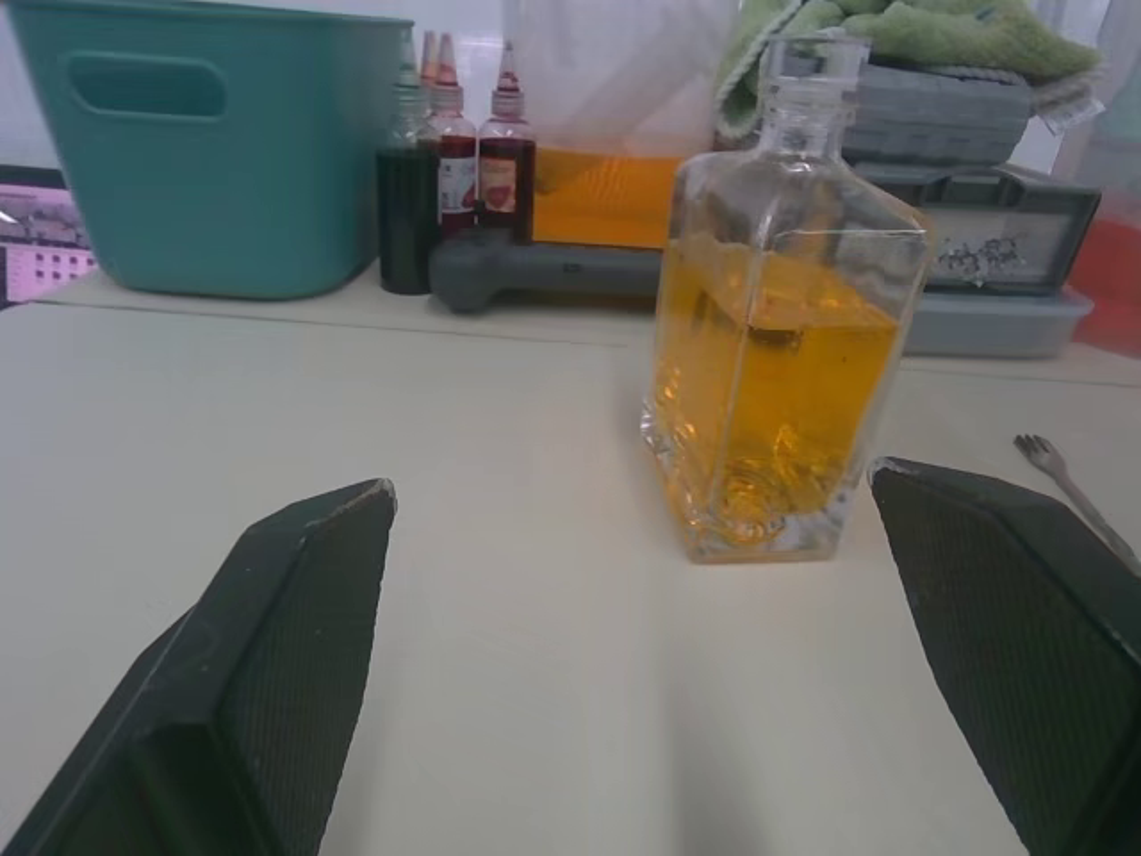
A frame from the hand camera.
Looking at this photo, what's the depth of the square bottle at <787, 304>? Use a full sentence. Along the camera's viewing axis, the square bottle at <787, 304> is 19.6 cm out.
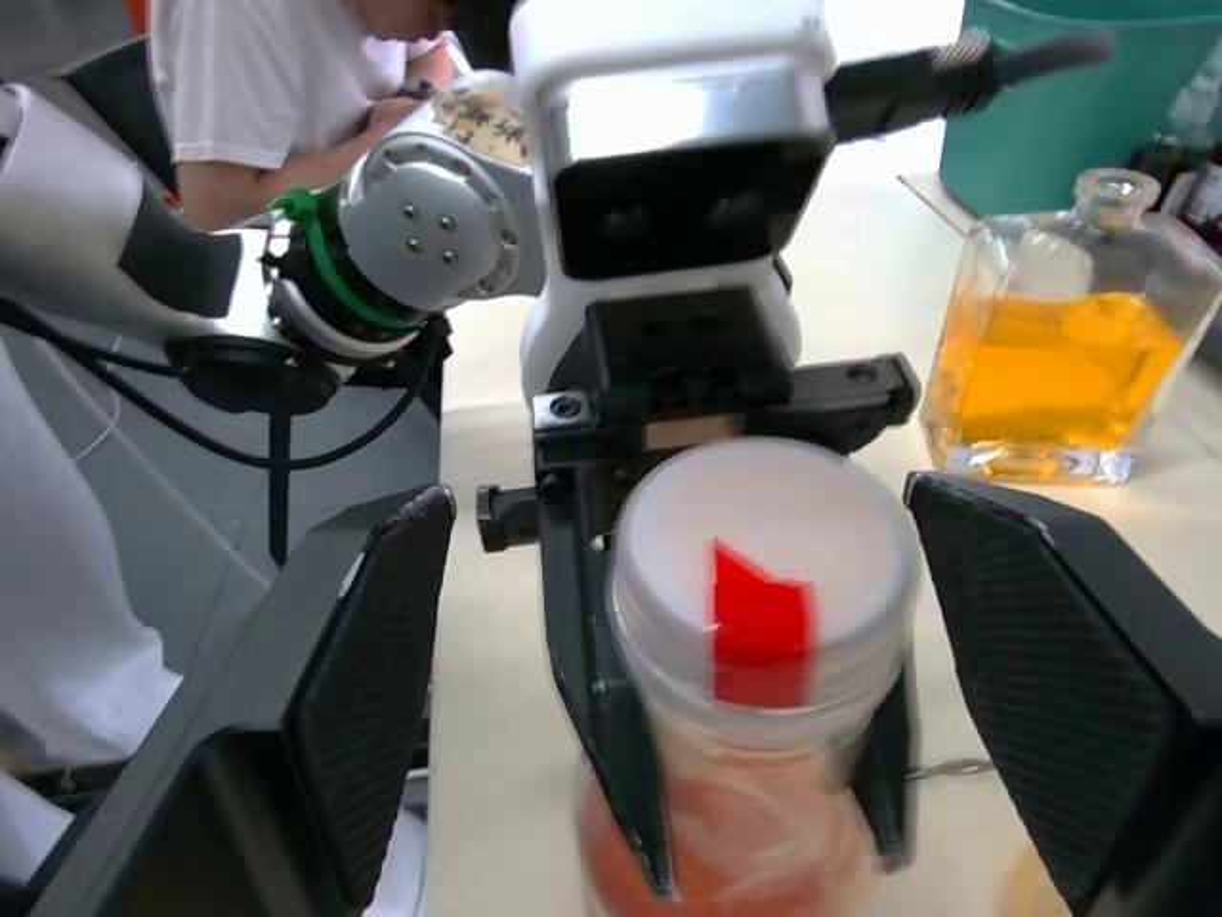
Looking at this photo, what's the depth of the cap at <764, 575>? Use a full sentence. Along the camera's viewing axis, the cap at <764, 575> is 8.7 cm out.
